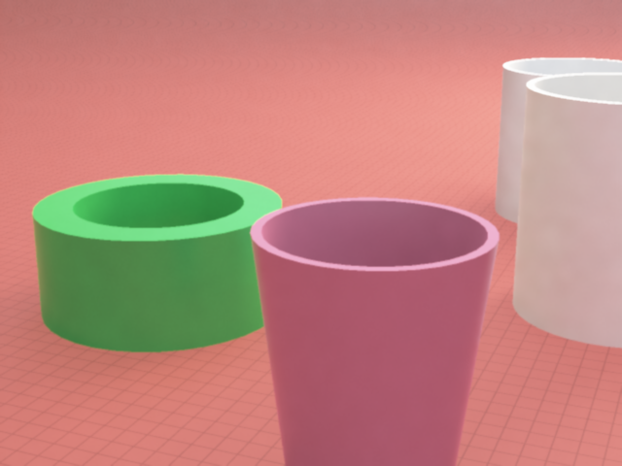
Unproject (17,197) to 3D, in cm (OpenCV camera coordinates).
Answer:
(-19.0, -2.3, 63.3)

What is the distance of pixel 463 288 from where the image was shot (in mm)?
253

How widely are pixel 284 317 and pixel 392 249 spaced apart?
0.059 m

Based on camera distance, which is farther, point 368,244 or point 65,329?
point 65,329

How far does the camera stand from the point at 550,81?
446 mm

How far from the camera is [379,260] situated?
30.8 centimetres

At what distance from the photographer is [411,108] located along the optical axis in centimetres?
94.8

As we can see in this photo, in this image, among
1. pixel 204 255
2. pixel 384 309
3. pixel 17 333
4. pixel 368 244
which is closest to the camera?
pixel 384 309

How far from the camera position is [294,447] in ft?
0.910

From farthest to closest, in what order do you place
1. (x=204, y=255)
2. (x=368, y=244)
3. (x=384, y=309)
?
(x=204, y=255), (x=368, y=244), (x=384, y=309)

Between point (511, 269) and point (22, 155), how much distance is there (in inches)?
16.41

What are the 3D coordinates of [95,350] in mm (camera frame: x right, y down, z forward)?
(-88, 49, 403)

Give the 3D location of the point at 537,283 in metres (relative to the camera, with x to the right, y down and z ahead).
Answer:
(0.098, 0.022, 0.421)

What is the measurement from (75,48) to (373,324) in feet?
4.180

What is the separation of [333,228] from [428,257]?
0.100 ft

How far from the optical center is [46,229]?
406 mm

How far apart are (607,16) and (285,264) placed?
6.090 ft

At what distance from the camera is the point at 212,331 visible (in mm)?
406

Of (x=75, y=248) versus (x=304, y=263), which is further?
(x=75, y=248)

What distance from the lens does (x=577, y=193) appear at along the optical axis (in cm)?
39.6

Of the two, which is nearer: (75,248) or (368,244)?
(368,244)

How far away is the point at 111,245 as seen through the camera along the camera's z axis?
389mm

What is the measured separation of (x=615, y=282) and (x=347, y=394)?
182mm
